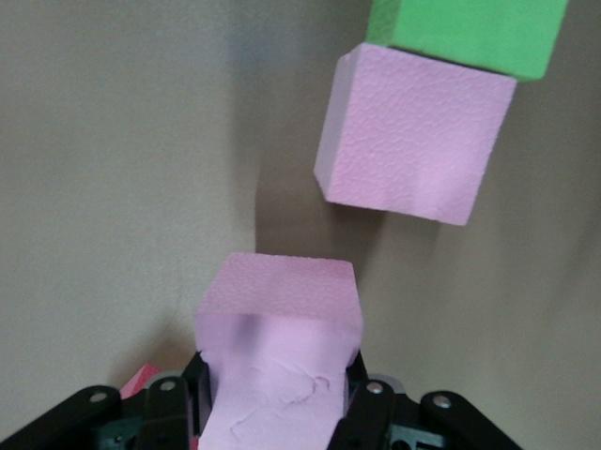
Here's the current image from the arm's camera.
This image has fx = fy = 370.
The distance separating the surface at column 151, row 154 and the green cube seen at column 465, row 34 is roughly 15.5 cm.
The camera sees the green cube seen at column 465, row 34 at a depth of 12.7 cm.
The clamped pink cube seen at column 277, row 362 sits 13.1 cm from the camera.
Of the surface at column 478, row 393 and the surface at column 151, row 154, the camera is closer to the surface at column 151, row 154.
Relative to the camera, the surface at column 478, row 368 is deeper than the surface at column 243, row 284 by 10.6 cm.
